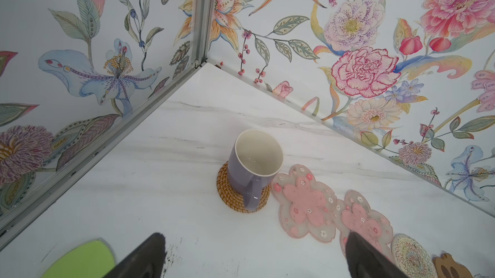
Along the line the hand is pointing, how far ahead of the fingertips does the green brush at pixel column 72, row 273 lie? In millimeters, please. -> 72
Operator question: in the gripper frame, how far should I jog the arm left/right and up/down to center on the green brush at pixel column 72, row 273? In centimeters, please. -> left by 21.5, down by 14.6
